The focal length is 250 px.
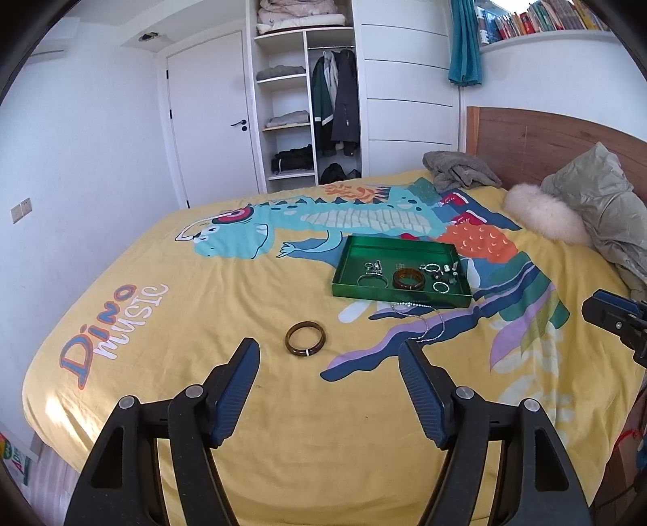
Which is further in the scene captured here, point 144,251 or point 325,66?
point 325,66

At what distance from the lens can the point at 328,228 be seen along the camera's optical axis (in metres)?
0.810

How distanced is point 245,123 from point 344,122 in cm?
102.4

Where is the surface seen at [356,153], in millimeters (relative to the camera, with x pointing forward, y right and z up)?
(1813, 221, 978)

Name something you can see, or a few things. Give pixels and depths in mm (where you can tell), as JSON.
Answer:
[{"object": "thin silver bangle", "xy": [372, 280]}, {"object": "wooden headboard", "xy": [538, 138]}, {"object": "fur-trimmed jacket", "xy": [599, 211]}, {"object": "amber bangle", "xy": [409, 279]}, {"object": "dark bangle", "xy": [306, 339]}, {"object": "grey garment", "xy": [459, 170], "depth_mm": 866}]

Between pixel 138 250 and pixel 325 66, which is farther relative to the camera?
pixel 325 66

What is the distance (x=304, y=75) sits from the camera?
4.252 ft

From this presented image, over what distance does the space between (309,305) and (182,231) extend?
783 millimetres

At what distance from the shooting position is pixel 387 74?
1225 mm

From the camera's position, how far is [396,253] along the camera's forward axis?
2.154 feet

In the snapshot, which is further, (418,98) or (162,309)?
(418,98)

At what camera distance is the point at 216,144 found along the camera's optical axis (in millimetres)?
1966

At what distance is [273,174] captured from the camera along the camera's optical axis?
1.803 metres

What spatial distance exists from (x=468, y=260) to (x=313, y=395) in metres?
0.496

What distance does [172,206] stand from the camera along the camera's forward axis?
7.167 ft

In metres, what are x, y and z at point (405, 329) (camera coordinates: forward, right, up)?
(0.435, 0.140, -0.099)

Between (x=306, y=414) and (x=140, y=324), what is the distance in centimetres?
46.4

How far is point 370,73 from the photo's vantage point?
1228mm
